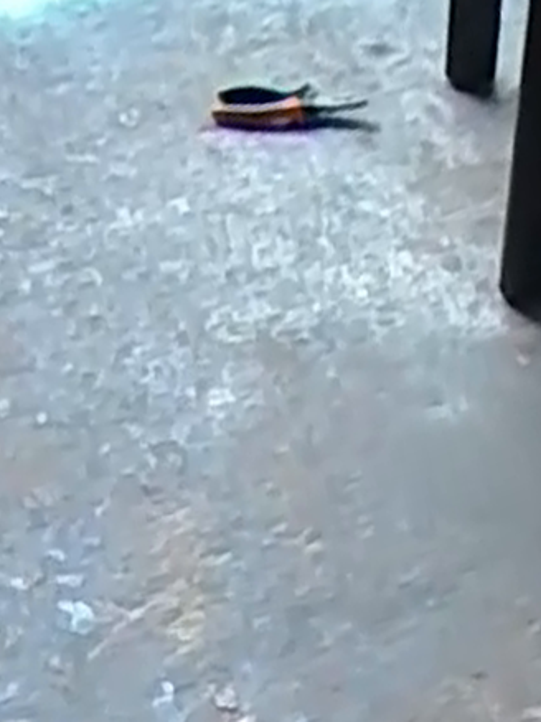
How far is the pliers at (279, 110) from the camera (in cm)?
136.1
